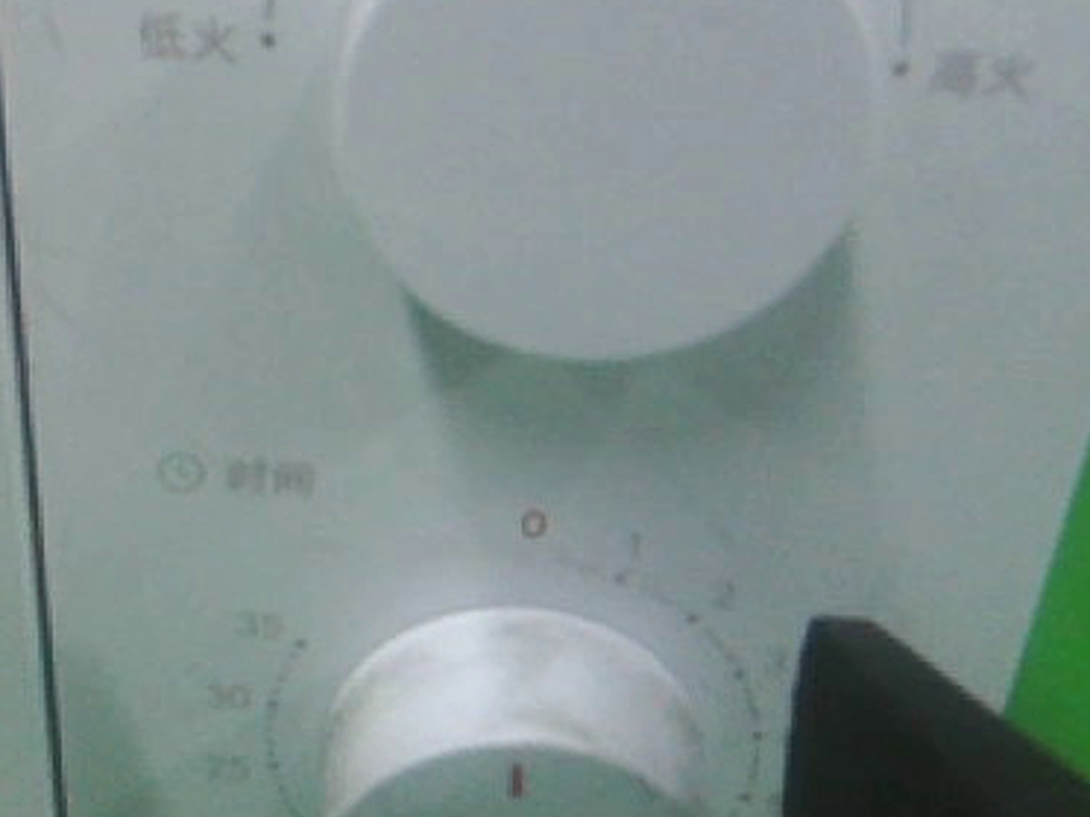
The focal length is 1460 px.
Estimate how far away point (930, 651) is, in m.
0.140
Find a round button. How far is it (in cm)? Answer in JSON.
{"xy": [613, 65], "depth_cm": 9.8}
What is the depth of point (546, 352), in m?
0.108
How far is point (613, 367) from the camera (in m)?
0.127
